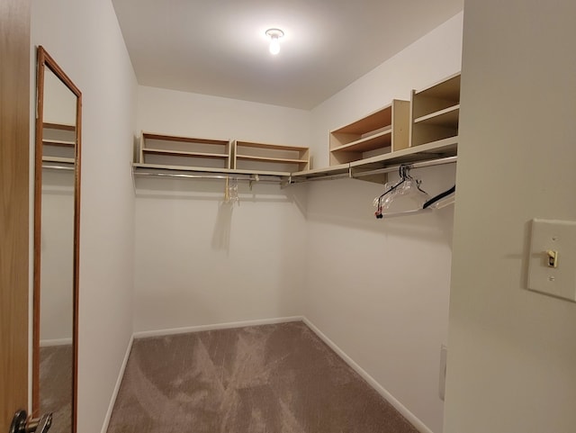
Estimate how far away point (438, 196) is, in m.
1.816
